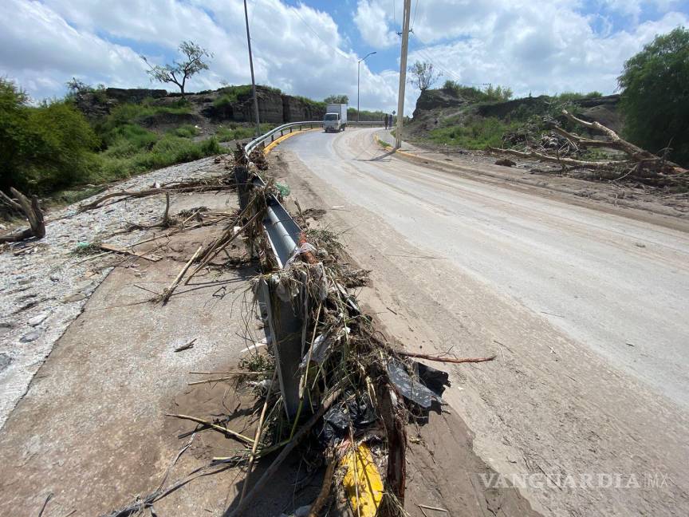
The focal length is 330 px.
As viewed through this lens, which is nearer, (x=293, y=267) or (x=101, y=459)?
(x=293, y=267)

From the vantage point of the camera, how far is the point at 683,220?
261 inches

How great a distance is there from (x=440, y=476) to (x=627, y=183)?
11851 millimetres

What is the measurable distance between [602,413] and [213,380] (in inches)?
115

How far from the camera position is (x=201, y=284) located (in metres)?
4.18

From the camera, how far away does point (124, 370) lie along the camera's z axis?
2773 mm

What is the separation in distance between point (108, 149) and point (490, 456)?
31.5m

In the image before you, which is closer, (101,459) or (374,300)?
(101,459)

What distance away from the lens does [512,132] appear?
21.7m

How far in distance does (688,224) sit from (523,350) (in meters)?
6.31

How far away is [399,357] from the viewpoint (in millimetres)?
1694

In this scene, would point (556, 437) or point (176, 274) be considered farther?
point (176, 274)

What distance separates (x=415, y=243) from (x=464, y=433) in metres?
3.52

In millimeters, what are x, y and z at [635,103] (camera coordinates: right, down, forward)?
(11443, -6106, 12922)

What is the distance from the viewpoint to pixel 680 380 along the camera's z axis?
8.60 feet

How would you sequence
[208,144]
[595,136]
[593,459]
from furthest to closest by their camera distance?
[595,136] > [208,144] > [593,459]

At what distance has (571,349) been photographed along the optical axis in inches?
117

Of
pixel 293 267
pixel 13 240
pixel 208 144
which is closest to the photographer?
pixel 293 267

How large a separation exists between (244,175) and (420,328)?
2913mm

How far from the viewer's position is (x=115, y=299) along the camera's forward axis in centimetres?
384

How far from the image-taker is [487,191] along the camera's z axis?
9.40m

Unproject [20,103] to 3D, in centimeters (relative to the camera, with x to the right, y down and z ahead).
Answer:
(-1329, -636, 1345)

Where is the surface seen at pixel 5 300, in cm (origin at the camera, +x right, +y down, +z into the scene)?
(-411, 51, 398)
